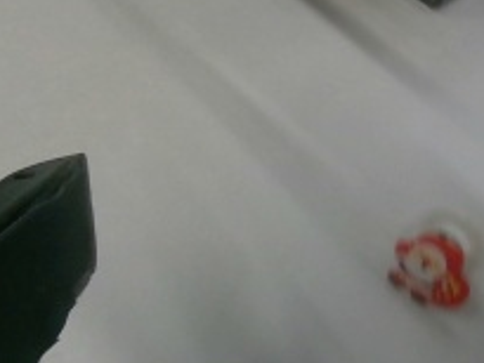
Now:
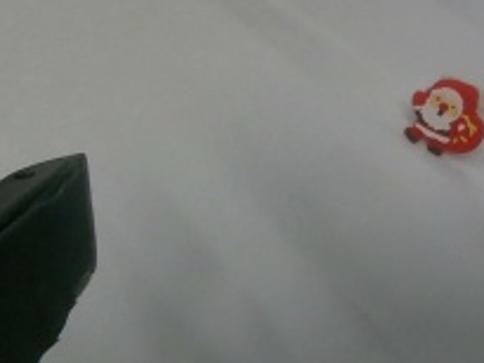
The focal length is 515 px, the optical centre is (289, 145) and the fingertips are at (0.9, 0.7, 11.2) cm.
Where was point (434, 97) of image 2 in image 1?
[418, 250]
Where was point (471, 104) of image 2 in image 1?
[455, 264]
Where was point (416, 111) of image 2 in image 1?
[400, 260]
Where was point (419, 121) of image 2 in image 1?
[402, 270]
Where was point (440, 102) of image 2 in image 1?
[423, 256]
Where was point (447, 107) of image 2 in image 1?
[430, 262]
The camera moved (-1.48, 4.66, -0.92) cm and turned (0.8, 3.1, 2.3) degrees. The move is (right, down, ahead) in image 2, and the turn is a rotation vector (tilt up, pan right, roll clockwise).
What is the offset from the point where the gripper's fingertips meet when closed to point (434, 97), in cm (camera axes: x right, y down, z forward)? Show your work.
In image 1: (418, 250)
Lens distortion: small
Corrected for the turn = (418, 250) rotated by (-0.8, -3.1, -2.3) degrees = (393, 252)
Disparity in y = 252 - 97 = 155 px
Pixels from centre = 252 - 145 = 107 px
Depth = (focal length * move down - pixels from centre * move ahead) / disparity = (515 * 4.66 - 107 * (-0.92)) / 155 = (2399.9 - (-98.44)) / 155 = 2498.34 / 155 = 16.1 cm
Right of the camera = (x - centre x) * depth / focal length = (434 - 289) * 16.1 / 515 = 4.5 cm
Down from the camera = (y - centre y) * depth / focal length = (97 - 145) * 16.1 / 515 = -1.5 cm
From the fingertips = (right, down, depth) - fingertips = (4.5, -1.5, 16.1) - (0.9, 0.7, 11.2) = (3.6, -2.2, 4.9) cm
Between the fingers? no
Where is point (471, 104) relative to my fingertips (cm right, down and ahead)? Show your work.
In image 1: (455, 264)
Lens distortion: small
Corrected for the turn = (455, 264) rotated by (-0.8, -3.1, -2.3) degrees = (430, 264)
Disparity in y = 264 - 104 = 160 px
Pixels from centre = 264 - 145 = 119 px
Depth = (focal length * move down - pixels from centre * move ahead) / disparity = (515 * 4.66 - 119 * (-0.92)) / 160 = (2399.9 - (-109.48)) / 160 = 2509.38 / 160 = 15.7 cm
Right of the camera = (x - centre x) * depth / focal length = (471 - 289) * 15.7 / 515 = 5.5 cm
Down from the camera = (y - centre y) * depth / focal length = (104 - 145) * 15.7 / 515 = -1.2 cm
From the fingertips = (right, down, depth) - fingertips = (5.5, -1.2, 15.7) - (0.9, 0.7, 11.2) = (4.6, -1.9, 4.5) cm
Between the fingers? no
